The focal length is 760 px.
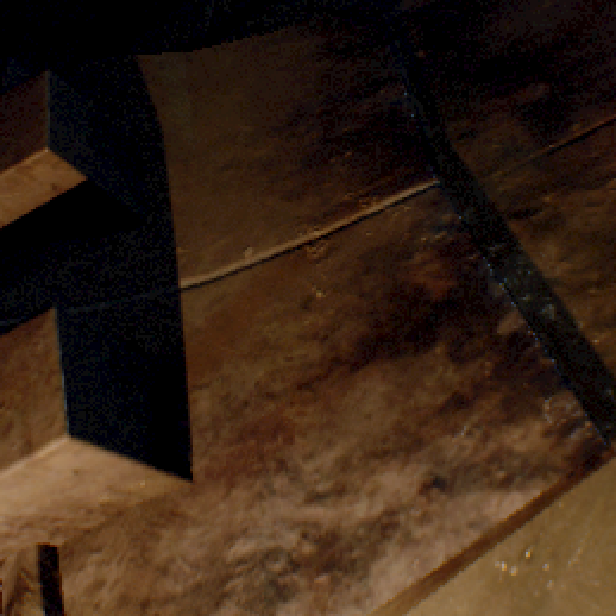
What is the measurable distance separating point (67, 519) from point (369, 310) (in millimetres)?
894

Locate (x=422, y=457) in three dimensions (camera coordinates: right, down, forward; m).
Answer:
(0.25, 0.32, 1.87)

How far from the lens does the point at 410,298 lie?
2.02 metres

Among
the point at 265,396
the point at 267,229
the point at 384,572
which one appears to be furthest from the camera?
the point at 267,229

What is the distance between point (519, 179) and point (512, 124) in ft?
0.60

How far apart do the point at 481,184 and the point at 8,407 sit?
1367mm

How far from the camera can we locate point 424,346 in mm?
1963

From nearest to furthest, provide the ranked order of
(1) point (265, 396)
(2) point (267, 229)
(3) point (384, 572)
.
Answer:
1. (3) point (384, 572)
2. (1) point (265, 396)
3. (2) point (267, 229)

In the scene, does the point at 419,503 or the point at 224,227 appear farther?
the point at 224,227

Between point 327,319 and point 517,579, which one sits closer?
point 517,579

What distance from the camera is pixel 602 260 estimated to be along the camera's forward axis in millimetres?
1970

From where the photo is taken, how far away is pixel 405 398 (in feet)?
6.35

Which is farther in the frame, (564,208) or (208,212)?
(208,212)

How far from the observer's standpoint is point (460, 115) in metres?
2.28

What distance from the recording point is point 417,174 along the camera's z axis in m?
2.15

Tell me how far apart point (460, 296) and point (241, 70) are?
45.1 inches

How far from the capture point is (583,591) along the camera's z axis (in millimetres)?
1809

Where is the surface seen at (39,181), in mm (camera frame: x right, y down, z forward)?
(-754, -356, 2051)

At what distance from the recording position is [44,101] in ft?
6.68

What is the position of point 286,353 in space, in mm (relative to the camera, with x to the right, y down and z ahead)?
(-62, 101, 2076)

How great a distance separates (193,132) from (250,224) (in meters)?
0.45

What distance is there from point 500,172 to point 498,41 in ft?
1.54

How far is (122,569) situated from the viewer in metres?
1.91
